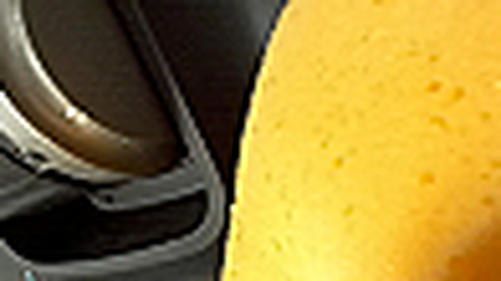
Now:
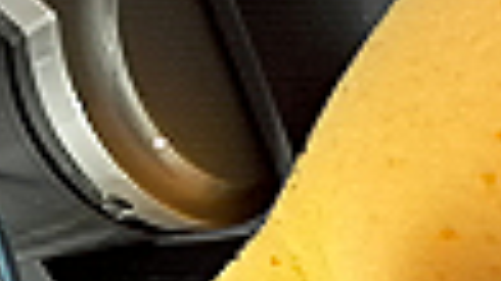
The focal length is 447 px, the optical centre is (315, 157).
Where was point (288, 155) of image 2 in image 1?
[186, 113]
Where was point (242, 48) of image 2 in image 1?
[139, 24]
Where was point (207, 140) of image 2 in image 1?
[110, 102]
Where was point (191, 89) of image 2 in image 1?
[94, 60]
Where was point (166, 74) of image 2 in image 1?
[68, 47]
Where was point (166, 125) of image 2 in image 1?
[70, 89]
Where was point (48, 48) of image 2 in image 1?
out of view
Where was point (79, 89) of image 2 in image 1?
out of view
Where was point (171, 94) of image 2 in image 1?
[74, 64]
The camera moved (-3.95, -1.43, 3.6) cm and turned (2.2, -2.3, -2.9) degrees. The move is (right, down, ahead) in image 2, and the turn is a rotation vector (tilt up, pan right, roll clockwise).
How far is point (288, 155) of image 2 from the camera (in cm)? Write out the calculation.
In image 1: (186, 113)
Lens distortion: small
Corrected for the turn = (186, 113) rotated by (-2.2, 2.3, 2.9) degrees = (208, 125)
Shift in x = 208 - 288 = -80 px
Pixels from centre = 208 - 315 = -107 px
Depth = (focal length * move right - pixels from centre * move ahead) / shift = (447 * (-3.95) - (-107) * 3.6) / (-80) = (-1765.65 - (-385.2)) / (-80) = -1380.45 / (-80) = 17.3 cm
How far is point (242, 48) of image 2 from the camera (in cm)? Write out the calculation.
In image 1: (139, 24)
Lens distortion: small
Corrected for the turn = (139, 24) rotated by (-2.2, 2.3, 2.9) degrees = (167, 36)
Shift in x = 167 - 242 = -75 px
Pixels from centre = 167 - 315 = -148 px
Depth = (focal length * move right - pixels from centre * move ahead) / shift = (447 * (-3.95) - (-148) * 3.6) / (-75) = (-1765.65 - (-532.8)) / (-75) = -1232.85 / (-75) = 16.4 cm
